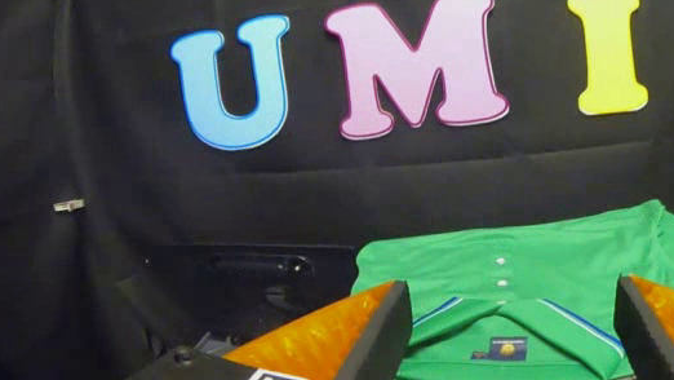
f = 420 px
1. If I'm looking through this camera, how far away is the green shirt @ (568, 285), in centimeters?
31.4 centimeters
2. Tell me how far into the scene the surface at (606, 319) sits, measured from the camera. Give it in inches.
10.0 inches
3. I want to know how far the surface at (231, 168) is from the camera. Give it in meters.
0.980 meters
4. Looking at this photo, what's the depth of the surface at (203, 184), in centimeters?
101.3 centimeters
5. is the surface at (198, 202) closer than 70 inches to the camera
yep
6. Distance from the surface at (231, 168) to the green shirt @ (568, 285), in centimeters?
80.9 centimeters
